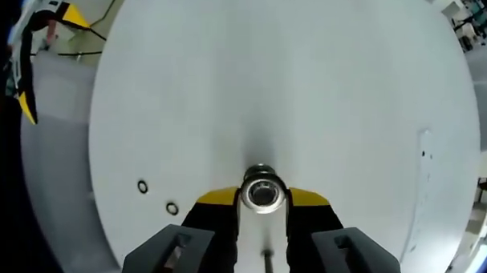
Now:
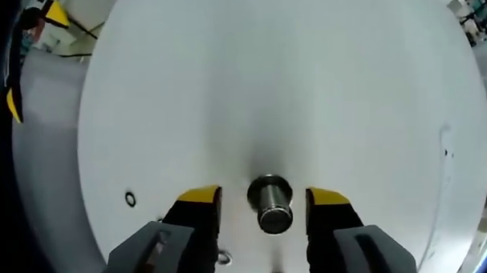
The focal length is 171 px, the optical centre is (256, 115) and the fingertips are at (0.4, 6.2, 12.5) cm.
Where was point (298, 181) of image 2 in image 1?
[284, 178]
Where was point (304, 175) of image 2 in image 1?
[290, 172]
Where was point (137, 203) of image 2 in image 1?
[149, 190]
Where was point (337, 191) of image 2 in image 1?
[316, 192]
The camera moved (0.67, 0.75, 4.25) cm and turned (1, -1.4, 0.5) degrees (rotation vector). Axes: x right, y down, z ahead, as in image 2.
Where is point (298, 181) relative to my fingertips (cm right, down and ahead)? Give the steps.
In image 1: (284, 178)
Lens distortion: small
With the camera's turn undone = (284, 178) rotated by (-1, 1.4, -0.5) degrees = (289, 181)
Disparity in x = 289 − 298 = -9 px, too small to triangulate
Depth by eye ≈ 14.3 cm
Right of the camera ≈ 3.8 cm
Down from the camera ≈ 5.9 cm
Offset = (right, down, depth) − fingertips = (3.8, 5.9, 14.3) − (0.4, 6.2, 12.5) = (3.4, -0.3, 1.8) cm
Between the fingers? no
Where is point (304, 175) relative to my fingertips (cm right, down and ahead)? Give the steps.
In image 1: (290, 172)
Lens distortion: small
With the camera's turn undone = (290, 172) rotated by (-1, 1.4, -0.5) degrees = (295, 175)
Disparity in x = 295 − 304 = -9 px, too small to triangulate
Depth by eye ≈ 14.3 cm
Right of the camera ≈ 4.3 cm
Down from the camera ≈ 5.4 cm
Offset = (right, down, depth) − fingertips = (4.3, 5.4, 14.3) − (0.4, 6.2, 12.5) = (3.9, -0.8, 1.8) cm
Between the fingers? no
